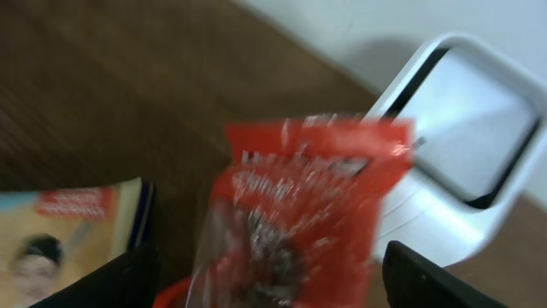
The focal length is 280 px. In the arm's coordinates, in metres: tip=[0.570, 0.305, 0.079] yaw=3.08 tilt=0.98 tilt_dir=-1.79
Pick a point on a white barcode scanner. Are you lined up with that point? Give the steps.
White barcode scanner: at (461, 145)
Going straight down, the gripper lands at: (239, 279)
Gap right in the image ≈ 0.112 m
Gap up in the image ≈ 0.065 m
Image right, in the arm's axes = (cos(yaw), sin(yaw)) = (cos(3.08), sin(3.08)) = (-0.998, 0.062)
Image up, in the arm's axes = (-sin(yaw), cos(yaw)) = (-0.062, -0.998)
Move = gap right · image right + gap up · image up = 0.112 · (-0.998, 0.062) + 0.065 · (-0.062, -0.998) = (-0.116, -0.058) m
New position = tip + move = (0.570, 0.305) + (-0.116, -0.058) = (0.454, 0.247) m
Distance to move = √((-0.116)² + (-0.058)²) = 0.130 m
Lined up (within 0.02 m)? 0.130 ≥ 0.02, so no
